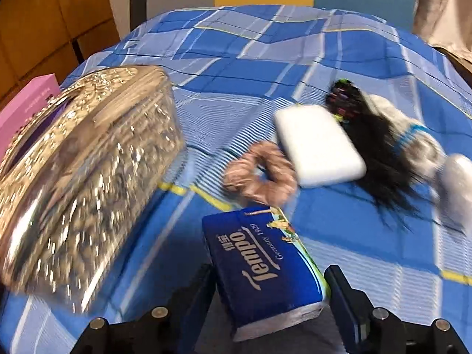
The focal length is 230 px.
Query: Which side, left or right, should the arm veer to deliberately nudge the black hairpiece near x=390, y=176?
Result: Right
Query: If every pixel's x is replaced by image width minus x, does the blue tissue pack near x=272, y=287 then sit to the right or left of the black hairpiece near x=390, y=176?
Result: Right
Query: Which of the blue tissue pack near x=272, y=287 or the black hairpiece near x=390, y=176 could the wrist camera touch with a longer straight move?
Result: The black hairpiece
